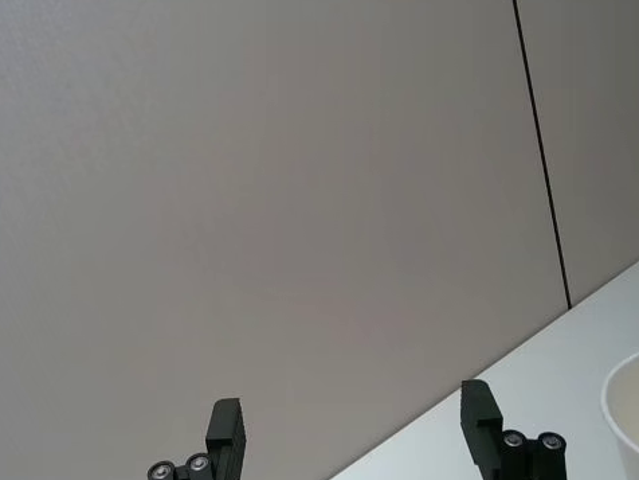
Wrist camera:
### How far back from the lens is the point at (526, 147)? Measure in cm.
45.1 cm

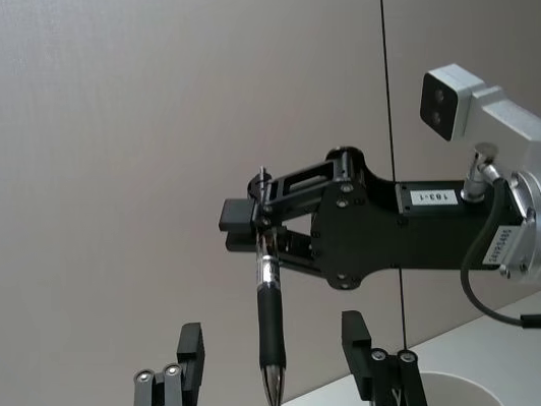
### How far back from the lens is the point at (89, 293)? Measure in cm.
38.8 cm

